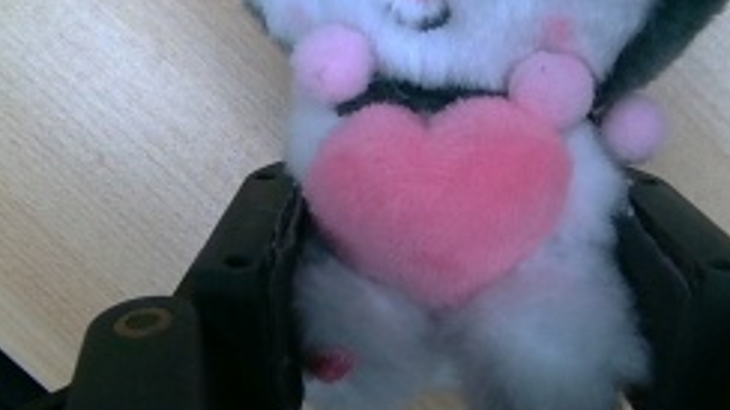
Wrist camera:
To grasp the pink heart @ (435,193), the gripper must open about 2.4 centimetres.
